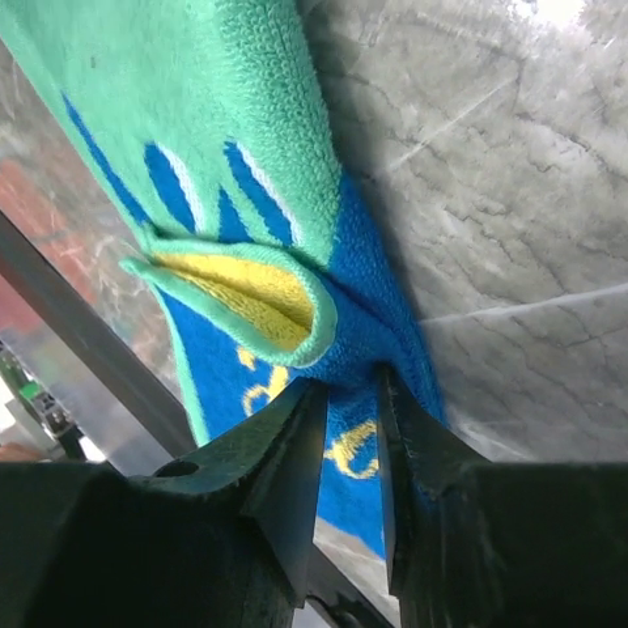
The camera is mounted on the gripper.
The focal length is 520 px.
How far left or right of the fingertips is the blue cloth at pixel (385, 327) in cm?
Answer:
Estimate: 0.9cm right.
